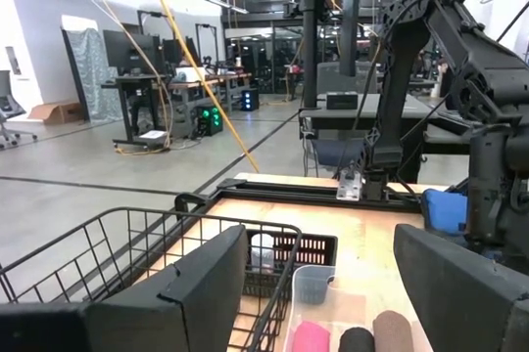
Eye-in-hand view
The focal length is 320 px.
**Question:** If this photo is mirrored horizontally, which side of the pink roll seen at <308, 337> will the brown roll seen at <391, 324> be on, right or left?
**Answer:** left

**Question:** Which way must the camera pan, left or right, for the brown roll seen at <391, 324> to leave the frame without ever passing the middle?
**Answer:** left

